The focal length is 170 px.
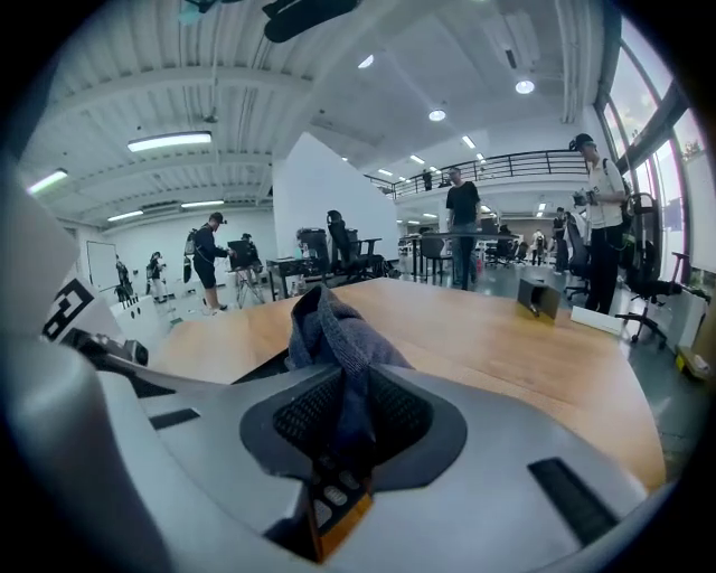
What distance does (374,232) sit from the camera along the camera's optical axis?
4.451 metres

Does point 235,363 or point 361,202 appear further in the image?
point 361,202

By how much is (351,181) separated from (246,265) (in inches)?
122.67

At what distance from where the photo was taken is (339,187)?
11.765 ft

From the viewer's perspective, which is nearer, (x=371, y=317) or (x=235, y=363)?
(x=235, y=363)

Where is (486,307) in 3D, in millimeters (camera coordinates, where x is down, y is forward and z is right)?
(76, 453, 399)

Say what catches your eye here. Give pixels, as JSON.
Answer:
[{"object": "cloth", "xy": [331, 335]}, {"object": "small black box", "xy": [542, 297]}]

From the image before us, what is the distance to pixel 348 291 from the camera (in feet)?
2.440

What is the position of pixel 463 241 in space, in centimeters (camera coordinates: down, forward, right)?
(-33.4, 120.4, 84.1)

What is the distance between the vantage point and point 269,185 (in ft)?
11.390

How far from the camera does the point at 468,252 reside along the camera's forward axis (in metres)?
1.213

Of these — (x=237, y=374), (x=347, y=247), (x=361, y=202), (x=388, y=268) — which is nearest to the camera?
(x=237, y=374)

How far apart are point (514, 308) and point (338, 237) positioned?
6.277ft

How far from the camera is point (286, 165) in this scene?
103.21 inches

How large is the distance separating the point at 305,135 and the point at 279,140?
1.250 meters

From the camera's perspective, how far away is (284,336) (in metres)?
0.373

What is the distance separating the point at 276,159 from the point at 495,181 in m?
5.740

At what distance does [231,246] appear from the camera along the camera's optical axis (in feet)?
8.041
